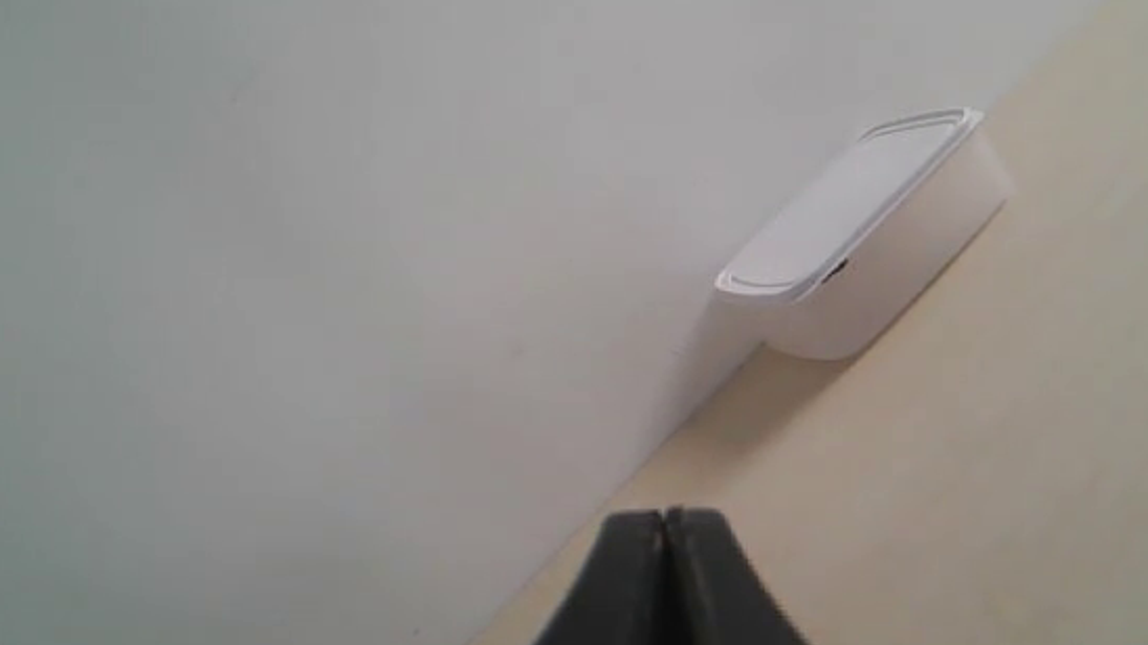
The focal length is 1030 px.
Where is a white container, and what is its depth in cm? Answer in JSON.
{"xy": [897, 206], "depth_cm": 62.9}
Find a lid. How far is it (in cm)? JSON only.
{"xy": [832, 216], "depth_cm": 66.8}
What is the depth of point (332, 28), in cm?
62.2
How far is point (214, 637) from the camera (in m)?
0.64
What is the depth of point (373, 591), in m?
0.67
